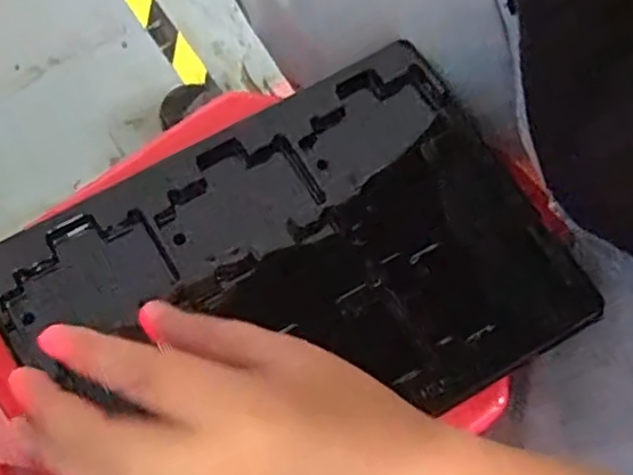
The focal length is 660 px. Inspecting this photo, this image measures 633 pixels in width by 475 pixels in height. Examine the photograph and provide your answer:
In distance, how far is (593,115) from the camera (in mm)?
327

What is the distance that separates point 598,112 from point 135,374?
0.236 meters

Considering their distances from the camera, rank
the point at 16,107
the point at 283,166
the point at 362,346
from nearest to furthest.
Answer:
the point at 362,346, the point at 283,166, the point at 16,107

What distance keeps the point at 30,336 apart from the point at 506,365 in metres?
0.294

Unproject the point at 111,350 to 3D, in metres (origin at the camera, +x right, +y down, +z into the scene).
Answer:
(-0.073, 0.040, 0.226)

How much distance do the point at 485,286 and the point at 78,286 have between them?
0.257m

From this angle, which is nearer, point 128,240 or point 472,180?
point 128,240

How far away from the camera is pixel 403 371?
40.6 cm

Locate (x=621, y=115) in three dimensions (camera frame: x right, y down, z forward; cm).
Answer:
(13.2, -5.1, 32.4)

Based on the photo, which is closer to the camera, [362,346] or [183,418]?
[183,418]

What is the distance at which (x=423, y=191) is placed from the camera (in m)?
0.456

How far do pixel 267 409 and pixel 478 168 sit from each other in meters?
0.286

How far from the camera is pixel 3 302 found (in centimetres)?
38.2

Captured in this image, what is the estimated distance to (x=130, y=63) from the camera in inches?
41.71

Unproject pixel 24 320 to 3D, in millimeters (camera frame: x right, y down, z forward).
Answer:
(-180, 50, 386)

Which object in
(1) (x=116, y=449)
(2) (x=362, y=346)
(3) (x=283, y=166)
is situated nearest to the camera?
(1) (x=116, y=449)

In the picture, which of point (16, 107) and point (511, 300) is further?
point (16, 107)

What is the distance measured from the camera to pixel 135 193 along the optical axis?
0.421 metres

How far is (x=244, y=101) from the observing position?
0.505 m

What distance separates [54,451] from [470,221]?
12.36 inches

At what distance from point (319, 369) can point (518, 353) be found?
0.210 meters

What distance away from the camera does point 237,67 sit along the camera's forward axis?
1.108 meters

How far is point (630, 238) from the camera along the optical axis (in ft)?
1.040
